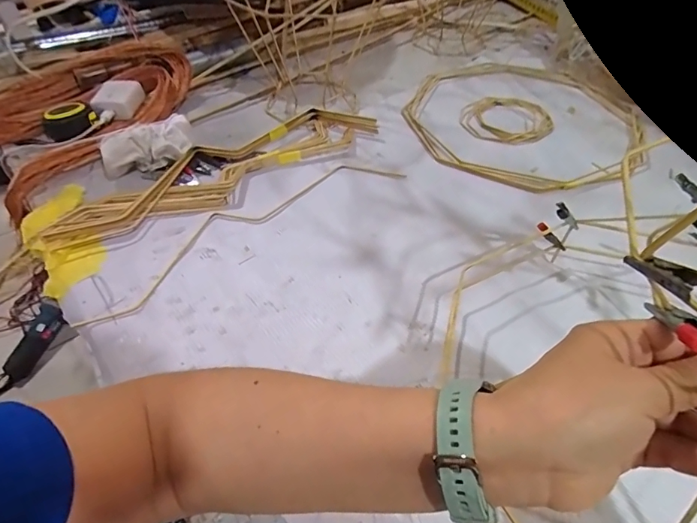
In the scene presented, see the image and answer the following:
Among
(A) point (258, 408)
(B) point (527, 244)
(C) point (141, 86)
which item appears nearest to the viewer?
(A) point (258, 408)

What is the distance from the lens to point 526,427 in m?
0.181

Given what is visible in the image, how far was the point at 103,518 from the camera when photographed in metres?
0.219

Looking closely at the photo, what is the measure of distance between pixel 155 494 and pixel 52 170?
0.461 metres

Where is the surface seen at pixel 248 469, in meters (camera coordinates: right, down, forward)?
(-0.054, 0.112, 0.230)

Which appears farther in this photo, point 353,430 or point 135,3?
point 135,3

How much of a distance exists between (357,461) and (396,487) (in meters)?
0.024

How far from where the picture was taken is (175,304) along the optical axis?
1.334 ft

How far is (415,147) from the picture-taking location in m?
0.595

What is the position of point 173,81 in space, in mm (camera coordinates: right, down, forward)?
(-258, -266, 632)

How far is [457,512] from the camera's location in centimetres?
19.1

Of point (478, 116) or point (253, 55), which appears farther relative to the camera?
point (253, 55)

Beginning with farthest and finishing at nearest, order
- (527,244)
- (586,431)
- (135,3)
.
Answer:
(135,3) > (527,244) > (586,431)

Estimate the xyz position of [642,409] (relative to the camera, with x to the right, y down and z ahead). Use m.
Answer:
(0.122, 0.062, 0.177)

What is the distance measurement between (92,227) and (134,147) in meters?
0.107

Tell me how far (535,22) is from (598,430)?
96.4cm

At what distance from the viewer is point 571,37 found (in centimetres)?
72.2

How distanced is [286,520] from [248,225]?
0.981ft

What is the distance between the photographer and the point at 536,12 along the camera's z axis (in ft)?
2.991

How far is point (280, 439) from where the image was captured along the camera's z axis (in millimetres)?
226

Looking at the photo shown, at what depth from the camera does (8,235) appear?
1507 mm

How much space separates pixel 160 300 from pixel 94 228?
0.130 meters

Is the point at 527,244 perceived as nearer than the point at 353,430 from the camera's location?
No
